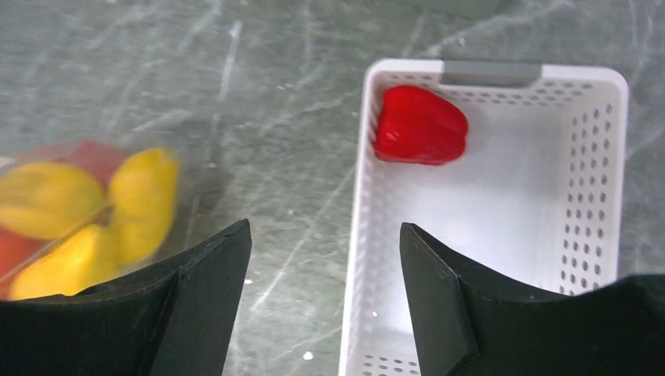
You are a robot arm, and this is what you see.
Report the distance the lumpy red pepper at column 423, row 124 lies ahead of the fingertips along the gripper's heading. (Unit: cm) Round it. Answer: 16 cm
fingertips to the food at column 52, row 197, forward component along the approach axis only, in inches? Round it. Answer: 4 in
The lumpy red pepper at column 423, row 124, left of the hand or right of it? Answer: right
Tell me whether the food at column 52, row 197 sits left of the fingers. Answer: yes
